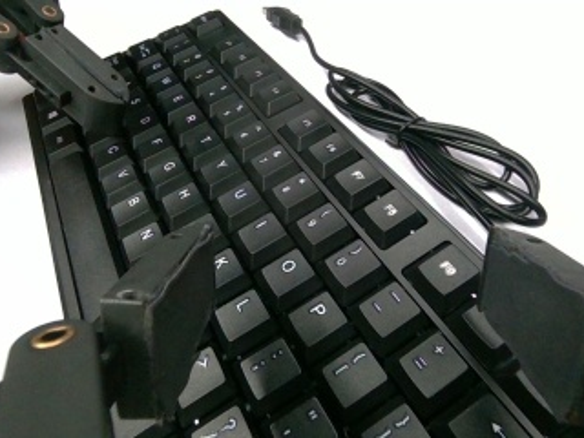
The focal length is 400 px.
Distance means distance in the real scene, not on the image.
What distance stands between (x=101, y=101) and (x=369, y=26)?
0.171 meters

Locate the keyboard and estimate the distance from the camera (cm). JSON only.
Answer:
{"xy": [287, 203], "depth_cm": 14.6}

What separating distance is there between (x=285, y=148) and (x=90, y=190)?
8.6 centimetres

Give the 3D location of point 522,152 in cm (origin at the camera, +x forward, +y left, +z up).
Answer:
(16.8, -10.1, 2.9)

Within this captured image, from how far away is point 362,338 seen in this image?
116 millimetres

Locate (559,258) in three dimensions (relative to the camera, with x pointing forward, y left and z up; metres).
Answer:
(0.072, -0.050, -0.007)

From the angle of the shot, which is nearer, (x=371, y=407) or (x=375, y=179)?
(x=371, y=407)

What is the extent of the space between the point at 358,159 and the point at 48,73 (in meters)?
0.128

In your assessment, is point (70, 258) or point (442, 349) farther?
point (70, 258)

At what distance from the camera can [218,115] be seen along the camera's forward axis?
0.184 metres

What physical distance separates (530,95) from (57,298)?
231mm

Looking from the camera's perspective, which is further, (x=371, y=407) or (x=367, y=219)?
(x=367, y=219)

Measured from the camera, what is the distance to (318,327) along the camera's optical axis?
0.116 meters

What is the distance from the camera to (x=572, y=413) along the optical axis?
0.063 metres

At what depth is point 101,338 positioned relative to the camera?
0.216 ft

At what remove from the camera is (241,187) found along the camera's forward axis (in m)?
0.155

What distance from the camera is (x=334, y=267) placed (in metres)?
0.127

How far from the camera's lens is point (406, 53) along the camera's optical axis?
0.739 feet
